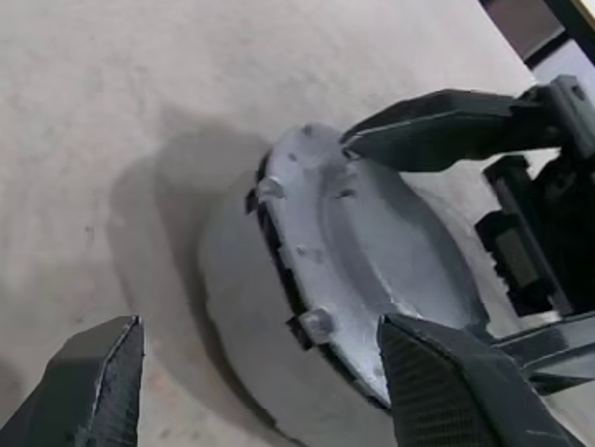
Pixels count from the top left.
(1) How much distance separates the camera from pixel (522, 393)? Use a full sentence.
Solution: From the viewpoint of this photo, pixel (522, 393) is 7.5 centimeters away.
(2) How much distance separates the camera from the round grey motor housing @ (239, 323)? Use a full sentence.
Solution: From the viewpoint of this photo, the round grey motor housing @ (239, 323) is 15.1 centimeters away.
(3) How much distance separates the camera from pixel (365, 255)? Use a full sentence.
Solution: From the viewpoint of this photo, pixel (365, 255) is 15.4 centimeters away.
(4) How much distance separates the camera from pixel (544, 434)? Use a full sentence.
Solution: From the viewpoint of this photo, pixel (544, 434) is 6.9 centimeters away.
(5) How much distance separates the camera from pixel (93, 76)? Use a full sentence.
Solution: From the viewpoint of this photo, pixel (93, 76) is 18.9 centimeters away.
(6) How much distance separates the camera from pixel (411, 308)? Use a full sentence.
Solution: From the viewpoint of this photo, pixel (411, 308) is 15.3 centimeters away.
